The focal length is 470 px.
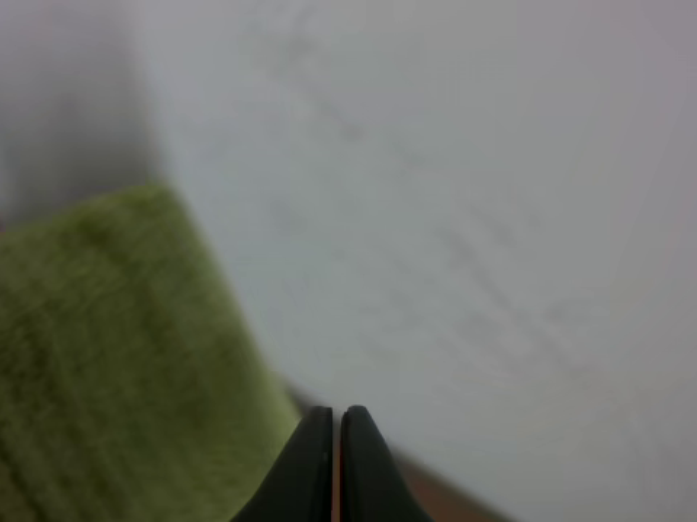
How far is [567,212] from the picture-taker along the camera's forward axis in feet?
0.754

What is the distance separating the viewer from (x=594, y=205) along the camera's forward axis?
22.5 centimetres

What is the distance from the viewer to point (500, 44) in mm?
177

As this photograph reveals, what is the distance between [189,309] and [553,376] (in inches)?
10.73

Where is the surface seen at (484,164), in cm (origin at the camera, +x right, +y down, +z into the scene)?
(6.1, -4.3, 21.4)

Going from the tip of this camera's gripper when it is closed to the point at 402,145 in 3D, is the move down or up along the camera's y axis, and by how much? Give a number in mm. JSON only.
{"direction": "up", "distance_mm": 85}

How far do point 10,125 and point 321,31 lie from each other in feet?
0.506

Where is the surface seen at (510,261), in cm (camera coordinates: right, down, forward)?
(8.7, 0.0, 25.5)

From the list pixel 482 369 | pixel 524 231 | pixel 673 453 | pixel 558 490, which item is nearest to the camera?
pixel 524 231

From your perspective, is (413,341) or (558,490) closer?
(413,341)

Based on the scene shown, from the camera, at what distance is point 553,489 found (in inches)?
18.49

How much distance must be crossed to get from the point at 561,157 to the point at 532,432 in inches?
10.52

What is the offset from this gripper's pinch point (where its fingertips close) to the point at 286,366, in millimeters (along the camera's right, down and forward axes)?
(-41, 43, 248)

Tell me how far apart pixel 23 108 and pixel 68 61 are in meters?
0.038

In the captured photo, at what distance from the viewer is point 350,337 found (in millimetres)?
315

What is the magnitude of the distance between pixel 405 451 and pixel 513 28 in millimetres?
356

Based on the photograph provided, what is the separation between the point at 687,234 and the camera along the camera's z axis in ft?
0.766

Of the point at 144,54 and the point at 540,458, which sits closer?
the point at 144,54

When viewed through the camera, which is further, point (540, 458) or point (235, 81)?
point (540, 458)

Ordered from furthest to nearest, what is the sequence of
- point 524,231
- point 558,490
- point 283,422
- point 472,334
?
point 558,490
point 472,334
point 524,231
point 283,422

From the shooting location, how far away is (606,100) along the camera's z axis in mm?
190

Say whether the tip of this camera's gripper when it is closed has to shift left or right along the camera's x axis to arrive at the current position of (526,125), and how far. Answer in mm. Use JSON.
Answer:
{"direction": "right", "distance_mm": 78}

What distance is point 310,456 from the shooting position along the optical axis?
70 millimetres

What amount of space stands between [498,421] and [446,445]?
0.060 m

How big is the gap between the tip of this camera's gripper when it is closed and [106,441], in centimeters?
6.5

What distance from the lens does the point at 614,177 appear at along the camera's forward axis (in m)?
0.214

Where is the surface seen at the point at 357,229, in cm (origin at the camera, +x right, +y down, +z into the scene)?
(0.5, -1.6, 24.7)
